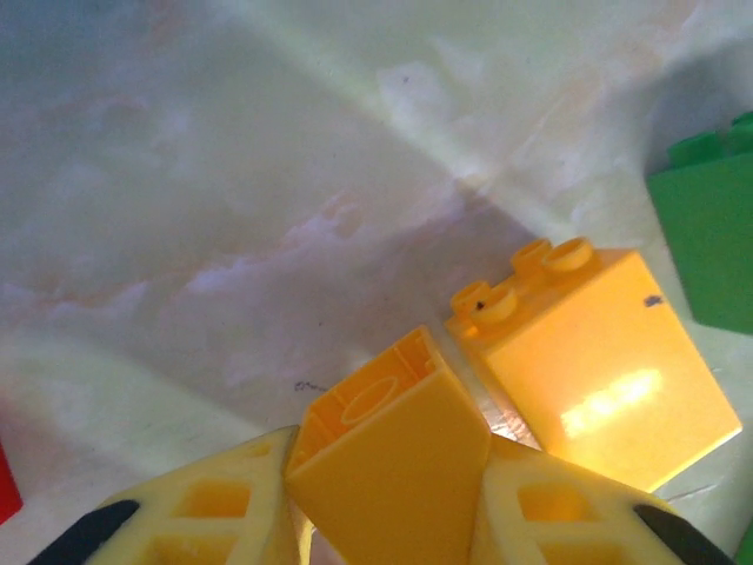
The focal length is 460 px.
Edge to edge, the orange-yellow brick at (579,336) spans 1.2 in.
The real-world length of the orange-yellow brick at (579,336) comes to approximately 2.0 in.
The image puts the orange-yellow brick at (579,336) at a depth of 3.0 in.
